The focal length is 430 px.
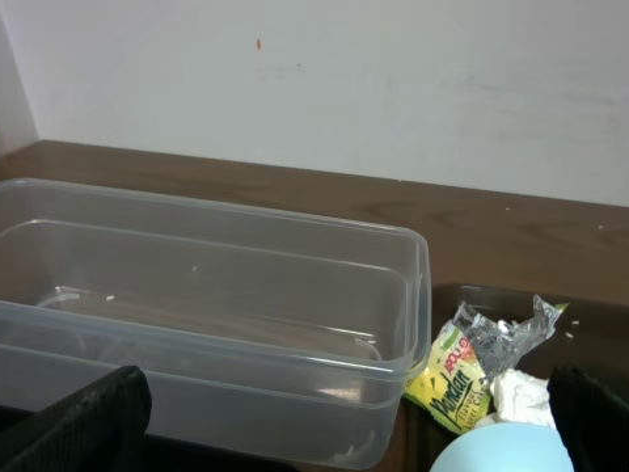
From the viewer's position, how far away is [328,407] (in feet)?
0.694

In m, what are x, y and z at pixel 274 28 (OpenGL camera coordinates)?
(-0.050, 0.264, -0.547)

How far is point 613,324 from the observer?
1.149 ft

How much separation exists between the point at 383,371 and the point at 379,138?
0.449m

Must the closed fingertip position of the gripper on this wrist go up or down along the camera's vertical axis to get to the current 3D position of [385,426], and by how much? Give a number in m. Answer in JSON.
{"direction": "down", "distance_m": 0.065}

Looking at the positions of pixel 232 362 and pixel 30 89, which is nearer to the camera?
pixel 232 362

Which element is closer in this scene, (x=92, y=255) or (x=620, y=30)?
(x=92, y=255)

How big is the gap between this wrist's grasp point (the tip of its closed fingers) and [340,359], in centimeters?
10.0

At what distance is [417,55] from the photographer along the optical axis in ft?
1.723

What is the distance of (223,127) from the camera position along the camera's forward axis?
24.72 inches

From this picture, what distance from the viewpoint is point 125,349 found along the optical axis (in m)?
0.215

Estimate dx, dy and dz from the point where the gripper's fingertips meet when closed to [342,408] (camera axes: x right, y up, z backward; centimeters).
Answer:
(0.7, -5.2, -11.6)

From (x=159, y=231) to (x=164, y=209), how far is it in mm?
20

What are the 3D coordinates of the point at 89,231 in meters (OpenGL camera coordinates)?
(-0.174, 0.003, -0.346)

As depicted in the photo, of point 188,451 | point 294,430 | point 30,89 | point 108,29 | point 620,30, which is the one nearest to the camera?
point 294,430

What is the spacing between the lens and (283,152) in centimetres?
62.7

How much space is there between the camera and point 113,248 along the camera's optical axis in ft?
1.145

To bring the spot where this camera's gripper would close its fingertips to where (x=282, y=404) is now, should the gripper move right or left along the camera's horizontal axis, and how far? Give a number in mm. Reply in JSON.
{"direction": "left", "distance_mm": 23}

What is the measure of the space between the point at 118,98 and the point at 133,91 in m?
0.028

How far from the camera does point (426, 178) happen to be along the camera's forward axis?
1.970 ft

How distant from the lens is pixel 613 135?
1.701 feet

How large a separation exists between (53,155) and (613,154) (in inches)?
30.82

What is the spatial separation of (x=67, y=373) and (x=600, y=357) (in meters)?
0.370

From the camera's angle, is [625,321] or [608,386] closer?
[608,386]

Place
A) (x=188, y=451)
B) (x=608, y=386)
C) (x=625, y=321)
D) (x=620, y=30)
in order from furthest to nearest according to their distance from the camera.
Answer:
(x=620, y=30) > (x=625, y=321) > (x=188, y=451) > (x=608, y=386)

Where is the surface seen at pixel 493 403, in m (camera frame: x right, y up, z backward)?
(0.119, -0.111, -0.273)

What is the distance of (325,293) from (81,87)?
0.533 meters
